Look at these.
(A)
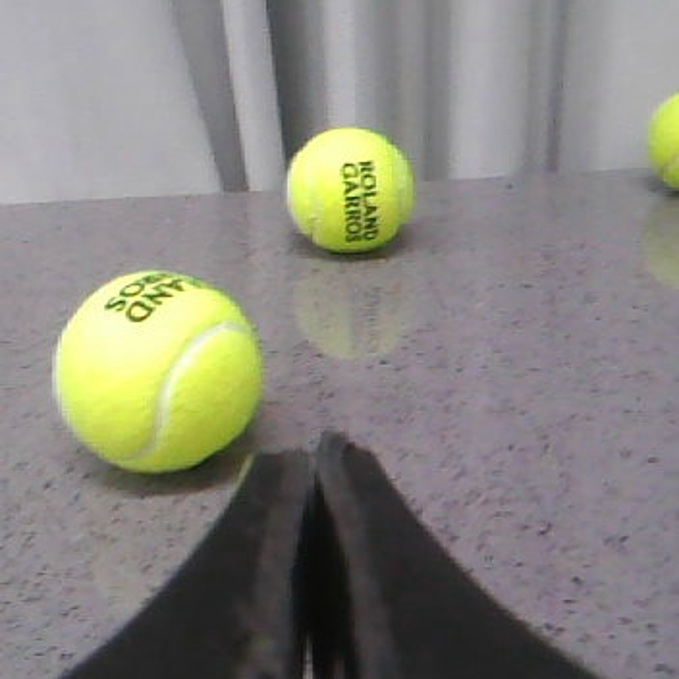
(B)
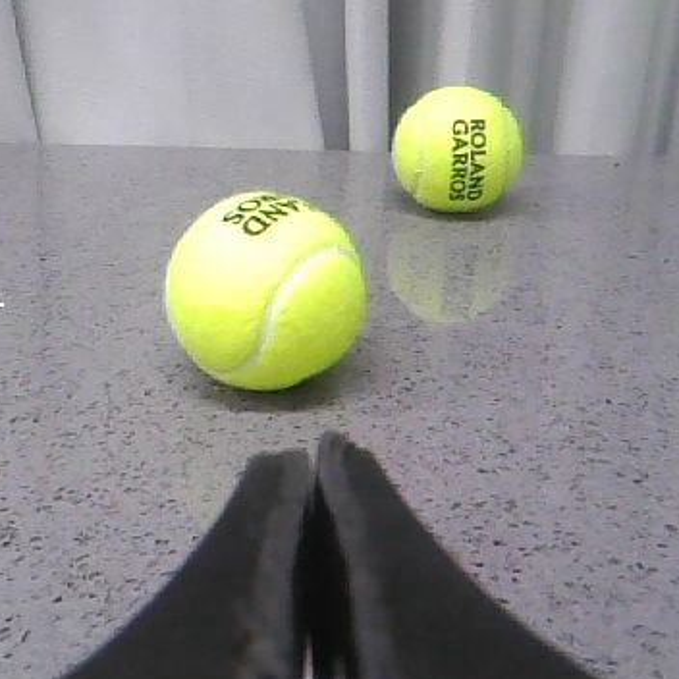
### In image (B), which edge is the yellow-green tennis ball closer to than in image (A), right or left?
Right.

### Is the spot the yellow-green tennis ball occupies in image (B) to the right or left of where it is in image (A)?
Right.

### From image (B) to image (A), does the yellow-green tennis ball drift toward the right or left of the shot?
Left.

